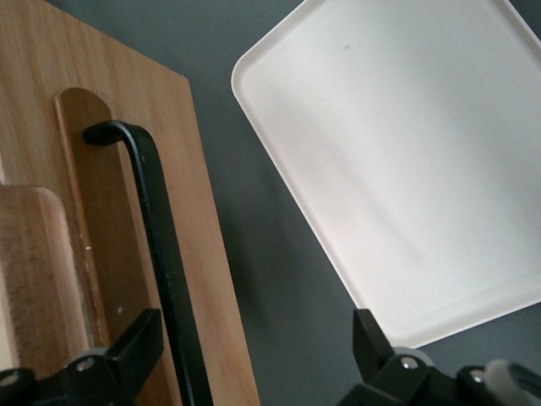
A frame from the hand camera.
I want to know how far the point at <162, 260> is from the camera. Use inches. That's 5.3 in.
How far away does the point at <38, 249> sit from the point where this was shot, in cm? 12.9 cm, roughly.
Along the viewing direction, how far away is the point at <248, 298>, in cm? I'd estimate 41.8 cm.
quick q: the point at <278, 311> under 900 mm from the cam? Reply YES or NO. YES
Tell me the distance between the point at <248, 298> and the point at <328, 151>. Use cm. approx 20.9 cm
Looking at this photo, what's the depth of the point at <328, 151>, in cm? About 36.9 cm from the camera.
